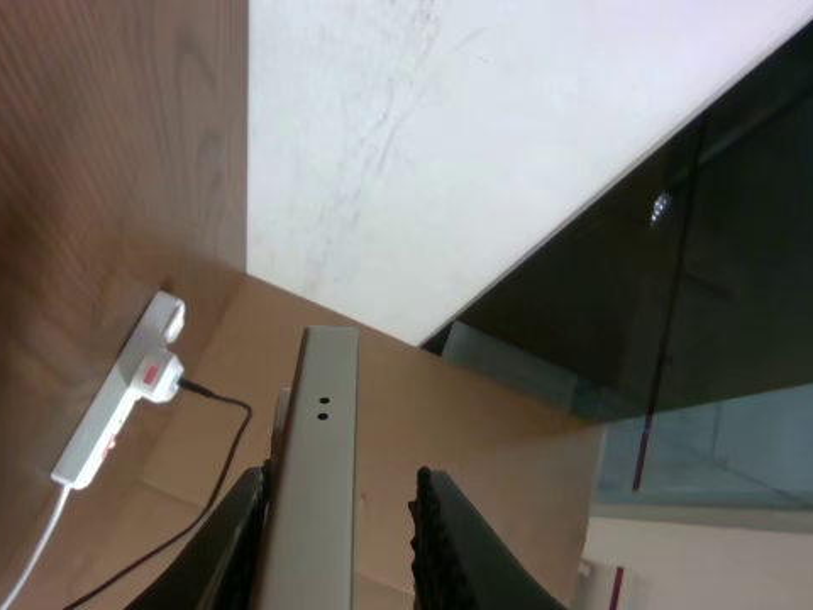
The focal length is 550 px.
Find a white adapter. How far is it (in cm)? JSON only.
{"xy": [144, 375], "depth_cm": 53.7}
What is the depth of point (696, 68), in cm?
38.5
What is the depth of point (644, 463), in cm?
277.2
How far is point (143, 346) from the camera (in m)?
0.550
